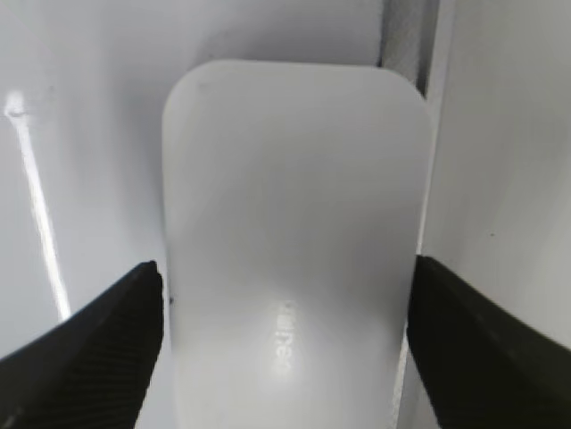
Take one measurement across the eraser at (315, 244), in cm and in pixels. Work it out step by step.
Actual size ≈ 6.3 cm
Edge pixels: (166, 244), (416, 244)
Apparent size = 416 - 166 = 250 px
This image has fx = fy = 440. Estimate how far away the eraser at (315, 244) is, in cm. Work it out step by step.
Depth = focal length * actual size / apparent size = 440 * 6.3 / 250 = 11.1 cm
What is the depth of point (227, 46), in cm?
13.0
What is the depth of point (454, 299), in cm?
9.5
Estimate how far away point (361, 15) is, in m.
0.125
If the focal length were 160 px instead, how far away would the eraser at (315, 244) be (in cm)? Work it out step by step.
Depth = focal length * actual size / apparent size = 160 * 6.3 / 250 = 4.0 cm
